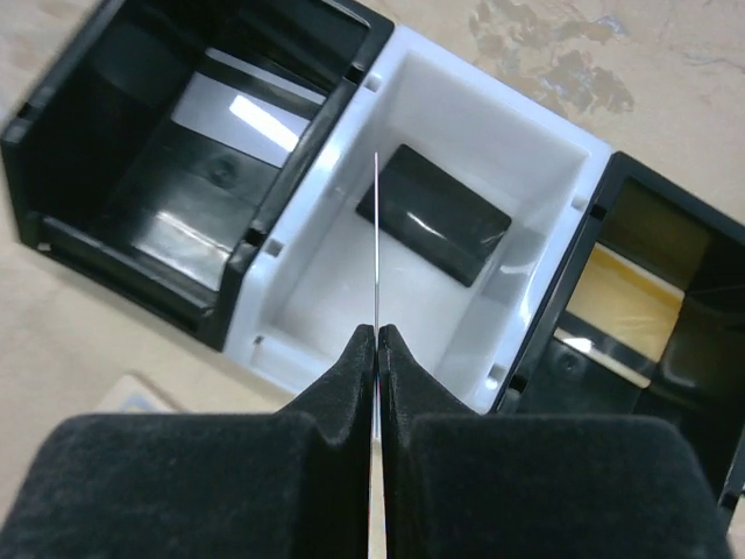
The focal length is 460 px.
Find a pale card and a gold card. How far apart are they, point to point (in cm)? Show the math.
Pale card: pixel (240, 115), depth: about 27.7 cm
Gold card: pixel (629, 297), depth: about 28.8 cm
Offset in the image plane: about 26.7 cm
Depth offset = 28.8 - 27.7 = 1.1 cm
Distance = sqrt(offset in the image plane^2 + depth offset^2) = sqrt(26.7^2 + 1.1^2) = 26.7 cm
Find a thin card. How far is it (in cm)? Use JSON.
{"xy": [376, 233], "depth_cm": 26.8}
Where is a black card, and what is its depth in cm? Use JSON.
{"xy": [434, 231], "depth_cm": 27.9}
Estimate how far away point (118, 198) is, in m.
0.264
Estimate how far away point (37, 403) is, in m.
0.251
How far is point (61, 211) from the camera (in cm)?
23.2
